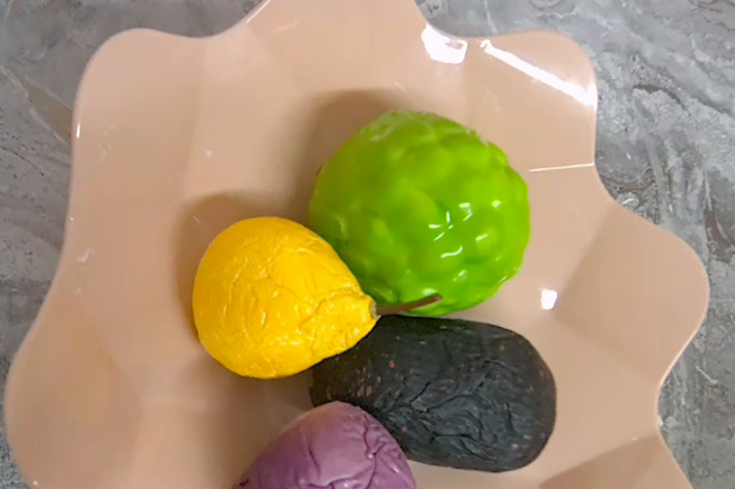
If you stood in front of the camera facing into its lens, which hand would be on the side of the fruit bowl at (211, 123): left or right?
right
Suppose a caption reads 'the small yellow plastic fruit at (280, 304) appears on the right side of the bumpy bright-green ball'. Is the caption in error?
yes
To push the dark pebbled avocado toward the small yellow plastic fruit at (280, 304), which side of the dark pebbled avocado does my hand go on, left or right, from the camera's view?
right
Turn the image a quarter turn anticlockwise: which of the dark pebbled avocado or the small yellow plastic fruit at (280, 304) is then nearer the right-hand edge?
the dark pebbled avocado
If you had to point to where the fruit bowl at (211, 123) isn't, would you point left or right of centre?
right
